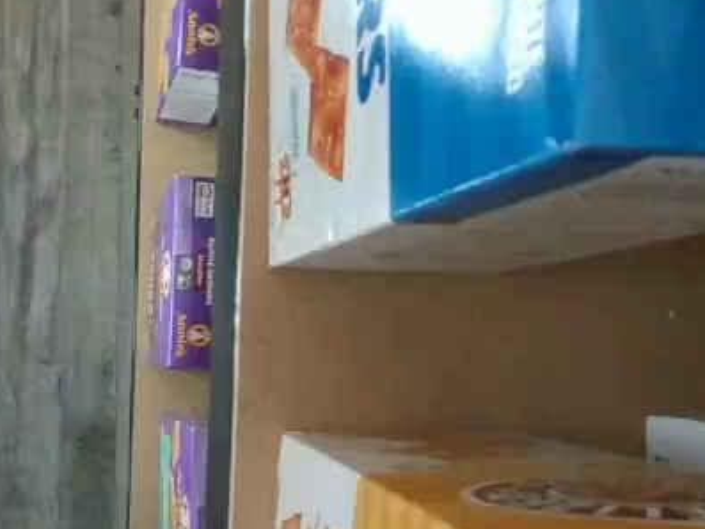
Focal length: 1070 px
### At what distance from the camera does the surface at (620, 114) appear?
12.2 cm

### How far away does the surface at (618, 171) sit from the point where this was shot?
13.8 cm

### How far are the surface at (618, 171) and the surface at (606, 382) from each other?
22.4 cm

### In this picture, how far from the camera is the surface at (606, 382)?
35.0 cm

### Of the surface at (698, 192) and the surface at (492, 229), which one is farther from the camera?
The surface at (492, 229)

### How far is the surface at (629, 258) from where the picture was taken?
35.7 cm

